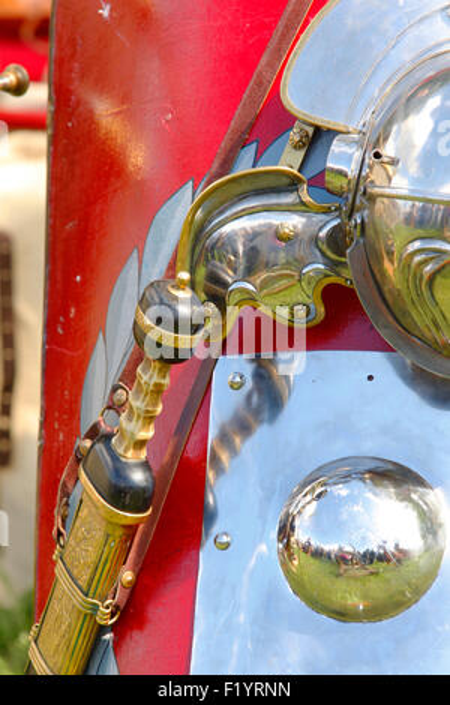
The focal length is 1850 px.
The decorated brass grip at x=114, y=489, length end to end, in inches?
7.3 inches.
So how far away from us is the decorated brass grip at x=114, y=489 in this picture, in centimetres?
81.5 centimetres.
